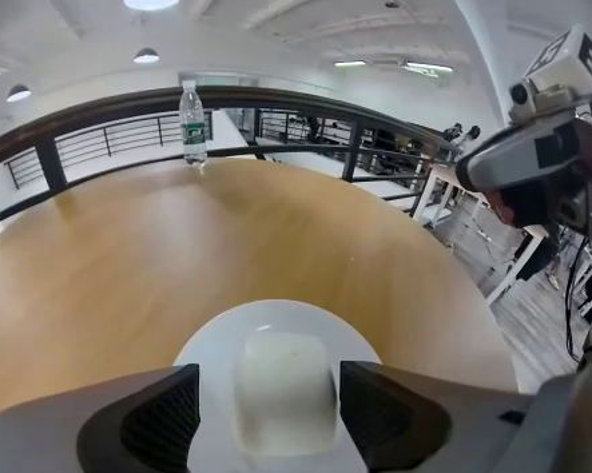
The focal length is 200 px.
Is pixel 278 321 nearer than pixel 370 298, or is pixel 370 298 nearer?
pixel 278 321

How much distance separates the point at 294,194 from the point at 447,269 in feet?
0.957

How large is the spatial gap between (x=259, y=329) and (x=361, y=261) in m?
0.156

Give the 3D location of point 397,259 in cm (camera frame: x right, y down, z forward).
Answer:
(13.8, 2.9, 26.2)

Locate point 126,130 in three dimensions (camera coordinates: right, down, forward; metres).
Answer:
(-4.081, -2.853, 3.780)

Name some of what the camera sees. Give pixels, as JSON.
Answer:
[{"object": "dark metal railing", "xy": [94, 138]}]

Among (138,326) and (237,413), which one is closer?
(237,413)

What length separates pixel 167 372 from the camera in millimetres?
57

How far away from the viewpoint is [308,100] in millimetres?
800

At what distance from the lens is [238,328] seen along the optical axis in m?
0.143

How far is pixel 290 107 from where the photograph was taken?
77.7cm

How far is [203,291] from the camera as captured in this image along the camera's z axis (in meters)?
0.173

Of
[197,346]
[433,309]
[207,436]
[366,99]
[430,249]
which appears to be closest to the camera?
[207,436]

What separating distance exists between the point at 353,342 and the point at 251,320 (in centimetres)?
8.4

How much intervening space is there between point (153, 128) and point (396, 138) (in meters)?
5.628

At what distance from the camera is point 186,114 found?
0.443 m

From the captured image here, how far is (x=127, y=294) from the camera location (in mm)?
152

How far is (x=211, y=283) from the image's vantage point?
0.183 metres
